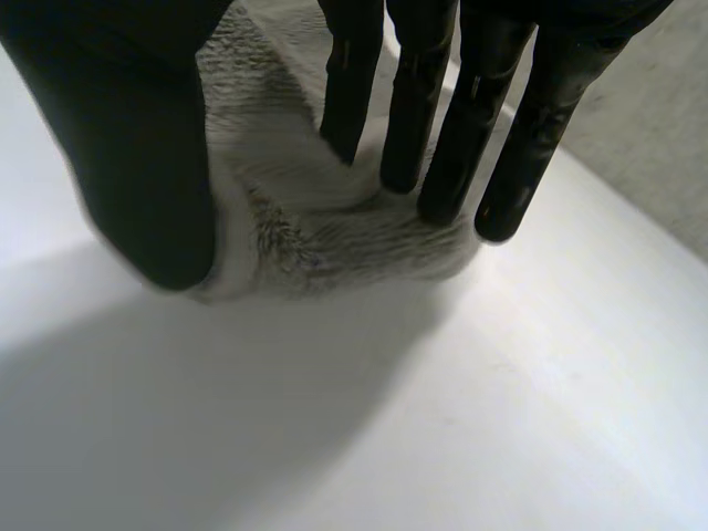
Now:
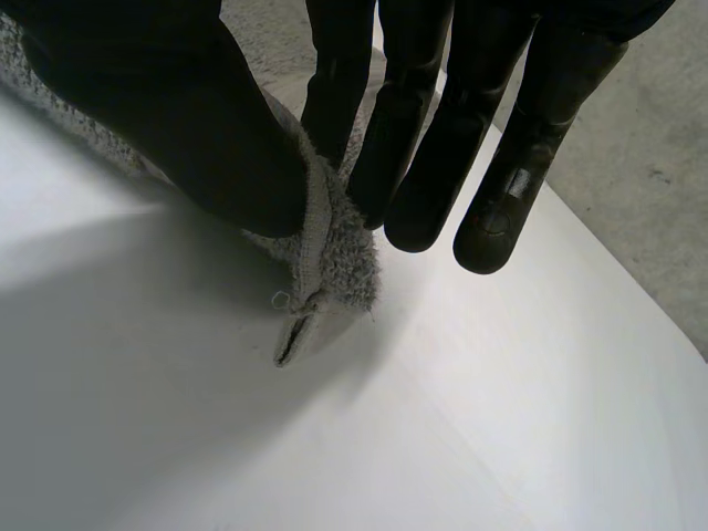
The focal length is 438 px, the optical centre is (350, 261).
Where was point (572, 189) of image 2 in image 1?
[654, 202]
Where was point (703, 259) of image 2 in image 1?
out of view
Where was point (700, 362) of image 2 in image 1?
out of view
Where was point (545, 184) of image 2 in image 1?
[624, 200]
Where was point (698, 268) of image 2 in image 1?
out of view
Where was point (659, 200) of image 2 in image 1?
out of view
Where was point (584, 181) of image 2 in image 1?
[667, 193]
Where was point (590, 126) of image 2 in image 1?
[667, 136]
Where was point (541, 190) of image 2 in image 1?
[621, 207]
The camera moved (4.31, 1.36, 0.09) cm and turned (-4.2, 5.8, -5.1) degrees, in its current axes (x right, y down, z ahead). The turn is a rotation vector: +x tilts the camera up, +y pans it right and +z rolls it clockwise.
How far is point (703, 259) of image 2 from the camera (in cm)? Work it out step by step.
Same point in image 1: out of view, so can't triangulate
Depth by eye ~ 56.8 cm
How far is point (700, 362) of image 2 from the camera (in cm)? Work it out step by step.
Same point in image 1: out of view, so can't triangulate
Depth by eye ~ 56.1 cm
